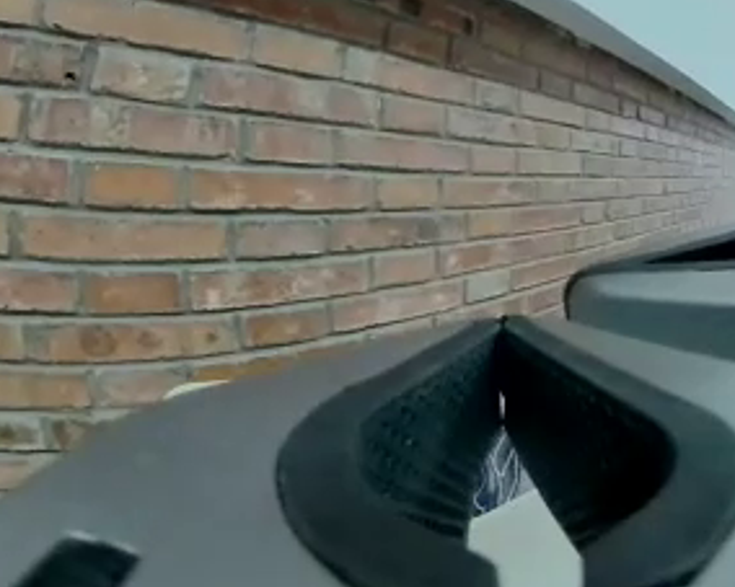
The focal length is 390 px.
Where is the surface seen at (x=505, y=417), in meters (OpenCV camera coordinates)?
(0.039, 0.039, 0.117)

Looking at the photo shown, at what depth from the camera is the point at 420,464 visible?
0.308 ft

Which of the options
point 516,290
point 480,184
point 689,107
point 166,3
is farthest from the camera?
point 689,107

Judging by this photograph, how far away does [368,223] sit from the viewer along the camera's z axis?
1.847ft

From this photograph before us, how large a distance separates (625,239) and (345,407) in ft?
3.684

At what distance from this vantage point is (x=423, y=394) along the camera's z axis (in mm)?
90

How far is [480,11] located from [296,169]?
0.413m

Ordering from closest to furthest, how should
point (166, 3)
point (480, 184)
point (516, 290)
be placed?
point (166, 3), point (480, 184), point (516, 290)

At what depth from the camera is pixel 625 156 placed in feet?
2.790

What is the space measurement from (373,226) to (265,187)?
161 millimetres

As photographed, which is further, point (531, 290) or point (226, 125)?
point (531, 290)

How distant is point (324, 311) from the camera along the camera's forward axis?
0.575 m

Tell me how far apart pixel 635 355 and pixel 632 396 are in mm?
17

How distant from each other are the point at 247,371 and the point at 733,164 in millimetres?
2516

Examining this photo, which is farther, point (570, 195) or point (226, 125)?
point (570, 195)

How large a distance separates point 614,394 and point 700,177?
5.947ft

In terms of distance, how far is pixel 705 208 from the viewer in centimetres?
130.5

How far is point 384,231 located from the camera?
57.8 cm

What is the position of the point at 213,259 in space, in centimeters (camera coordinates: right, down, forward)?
(-18.3, -3.2, 48.7)

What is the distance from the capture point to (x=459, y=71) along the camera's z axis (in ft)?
1.790

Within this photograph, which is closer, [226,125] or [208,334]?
[226,125]

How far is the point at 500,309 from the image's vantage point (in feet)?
2.448

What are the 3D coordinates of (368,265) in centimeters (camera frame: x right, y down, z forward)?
(0.1, -4.0, 58.4)
